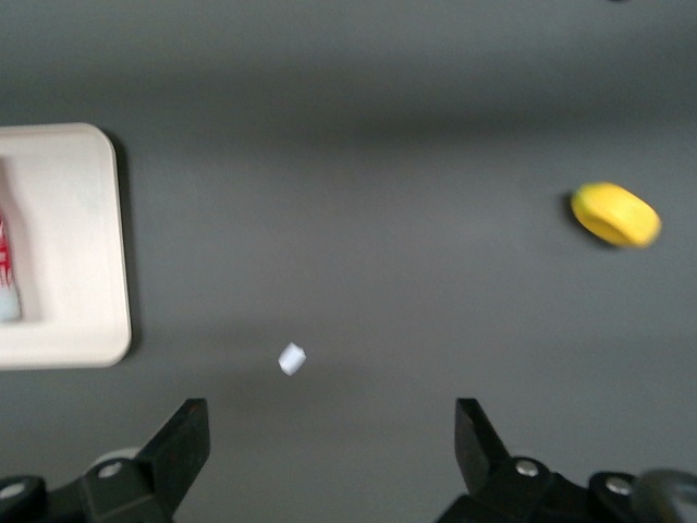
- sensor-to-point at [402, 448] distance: 19.0 in
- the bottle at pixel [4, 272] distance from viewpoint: 18.1 in
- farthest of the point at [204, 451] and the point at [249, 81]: The point at [249, 81]
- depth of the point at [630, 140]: 17.7 in
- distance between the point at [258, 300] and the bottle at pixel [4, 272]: 11.0 in
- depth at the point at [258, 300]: 18.8 in
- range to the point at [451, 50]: 17.7 in
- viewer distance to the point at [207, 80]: 18.1 in
